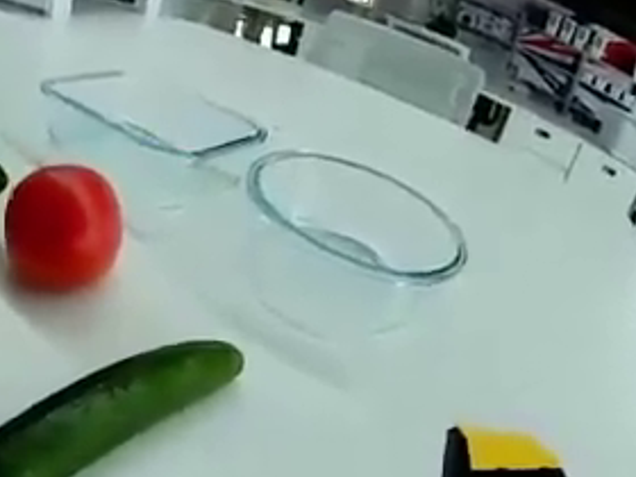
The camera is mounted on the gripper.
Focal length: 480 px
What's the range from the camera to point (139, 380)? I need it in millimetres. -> Roughly 192mm.
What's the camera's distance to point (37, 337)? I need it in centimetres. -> About 22.1cm from the camera.
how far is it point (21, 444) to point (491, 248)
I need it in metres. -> Around 0.503m, point to point.
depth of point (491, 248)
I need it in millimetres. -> Roughly 533mm from the viewpoint.
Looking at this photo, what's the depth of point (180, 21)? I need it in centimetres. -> 121.9cm from the camera.
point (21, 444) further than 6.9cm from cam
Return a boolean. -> true
